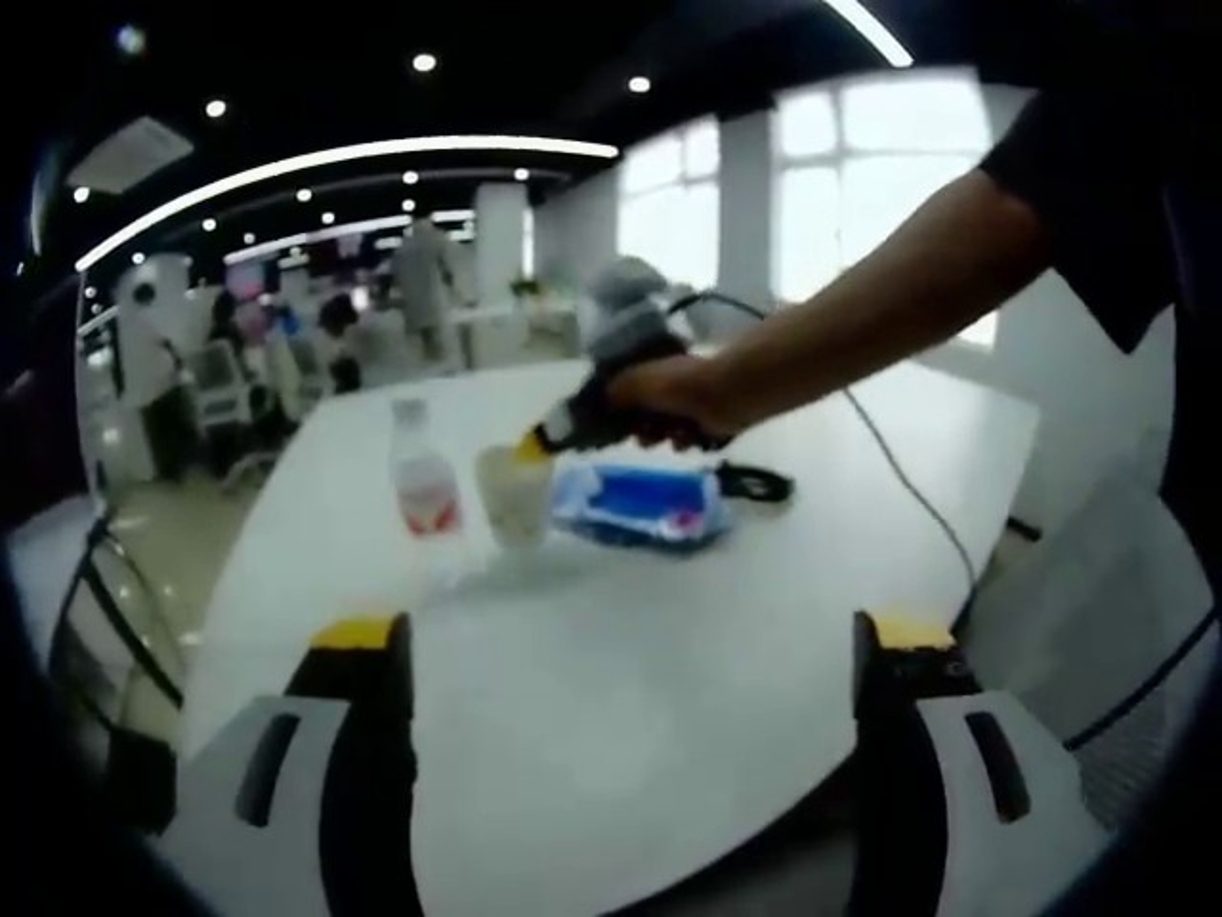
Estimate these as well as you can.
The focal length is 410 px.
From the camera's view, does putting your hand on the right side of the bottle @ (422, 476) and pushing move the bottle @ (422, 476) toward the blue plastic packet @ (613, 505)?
no
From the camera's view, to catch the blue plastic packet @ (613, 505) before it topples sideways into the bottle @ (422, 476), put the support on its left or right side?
left
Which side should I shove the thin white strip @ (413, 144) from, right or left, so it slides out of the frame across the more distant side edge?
left
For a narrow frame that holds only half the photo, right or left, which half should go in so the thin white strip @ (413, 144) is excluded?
right
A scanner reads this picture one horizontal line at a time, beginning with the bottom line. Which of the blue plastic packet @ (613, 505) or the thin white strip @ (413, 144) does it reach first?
the blue plastic packet
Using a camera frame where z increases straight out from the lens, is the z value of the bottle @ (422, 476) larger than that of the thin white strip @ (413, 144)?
no
